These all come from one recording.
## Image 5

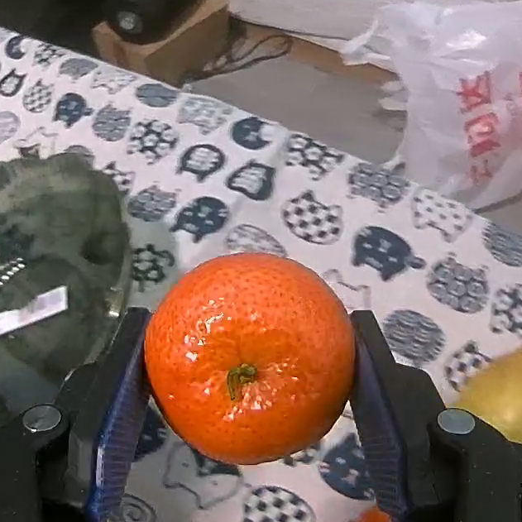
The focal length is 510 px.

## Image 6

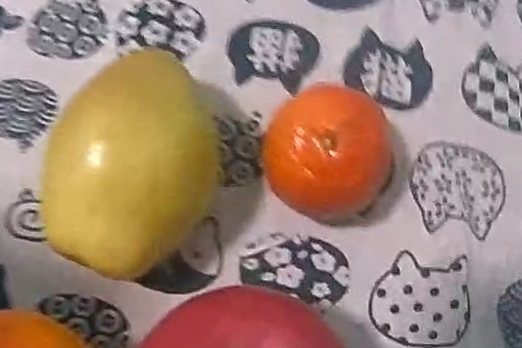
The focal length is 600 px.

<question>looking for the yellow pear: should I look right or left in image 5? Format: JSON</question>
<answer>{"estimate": "right"}</answer>
